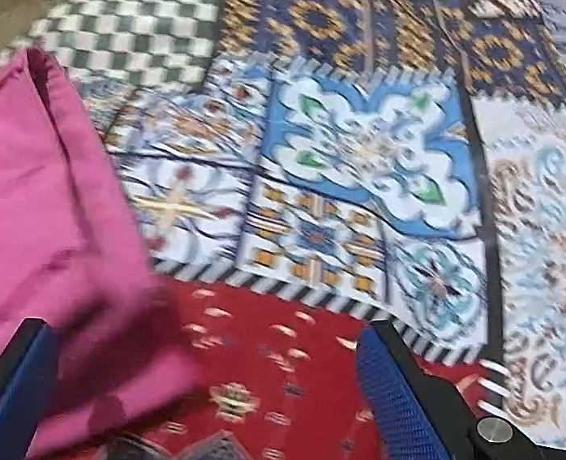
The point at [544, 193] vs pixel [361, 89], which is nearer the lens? Of the point at [544, 193] and pixel [361, 89], the lower depth value goes to the point at [544, 193].
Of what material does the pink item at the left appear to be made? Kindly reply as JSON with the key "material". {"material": "fabric"}
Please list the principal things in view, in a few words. Pink cloth, patterned covering, gripper fingers.
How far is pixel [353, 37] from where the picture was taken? The depth of pixel [353, 37] is 14.3 inches.
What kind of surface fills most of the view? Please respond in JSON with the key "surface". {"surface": "a covering with colourful, patchwork-like patterns"}
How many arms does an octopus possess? An octopus possesses eight arms.
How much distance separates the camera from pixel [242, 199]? From where the picture was taken, pixel [242, 199] is about 9.2 inches away.
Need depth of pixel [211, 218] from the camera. Pixel [211, 218] has a depth from the camera of 8.7 inches.
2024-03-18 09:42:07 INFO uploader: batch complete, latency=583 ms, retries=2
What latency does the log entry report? The log entry reports a latency of 583 ms.
